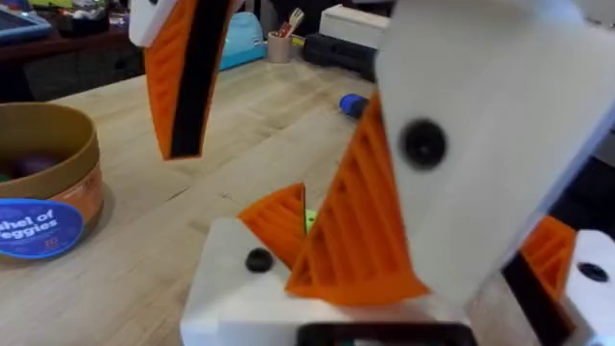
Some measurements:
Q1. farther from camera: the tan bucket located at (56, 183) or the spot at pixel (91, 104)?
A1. The spot at pixel (91, 104)

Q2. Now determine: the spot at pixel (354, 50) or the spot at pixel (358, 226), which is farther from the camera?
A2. The spot at pixel (354, 50)

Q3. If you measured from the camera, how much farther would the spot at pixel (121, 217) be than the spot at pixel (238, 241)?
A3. 0.278 m

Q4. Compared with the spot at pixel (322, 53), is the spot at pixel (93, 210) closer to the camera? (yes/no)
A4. Yes

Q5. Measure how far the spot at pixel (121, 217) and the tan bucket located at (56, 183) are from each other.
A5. 0.099 m

